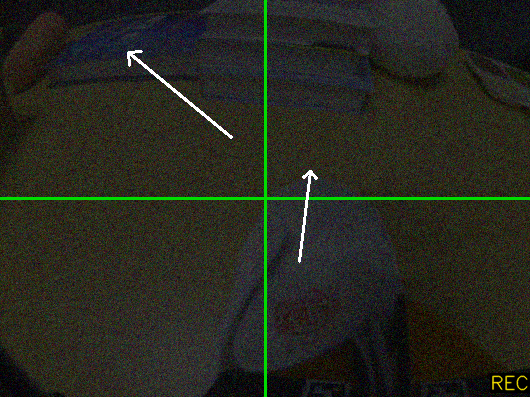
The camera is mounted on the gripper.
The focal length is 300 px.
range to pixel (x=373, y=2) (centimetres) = 26.7
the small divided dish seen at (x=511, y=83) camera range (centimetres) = 32.3
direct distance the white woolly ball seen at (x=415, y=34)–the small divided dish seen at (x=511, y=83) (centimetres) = 24.6
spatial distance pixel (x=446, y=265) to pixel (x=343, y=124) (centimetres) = 17.6
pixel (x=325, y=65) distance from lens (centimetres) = 24.8
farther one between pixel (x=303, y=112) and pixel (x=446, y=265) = pixel (x=303, y=112)
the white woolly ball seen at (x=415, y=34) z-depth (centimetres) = 24.9
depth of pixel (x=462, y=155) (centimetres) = 24.4
